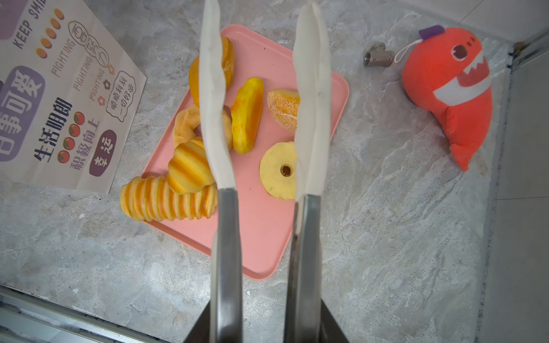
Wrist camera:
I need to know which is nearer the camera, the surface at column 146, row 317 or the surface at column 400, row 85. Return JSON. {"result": "surface at column 146, row 317"}
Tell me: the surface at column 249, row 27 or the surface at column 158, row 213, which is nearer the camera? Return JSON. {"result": "surface at column 158, row 213"}
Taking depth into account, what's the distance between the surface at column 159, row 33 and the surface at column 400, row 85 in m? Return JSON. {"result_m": 0.482}
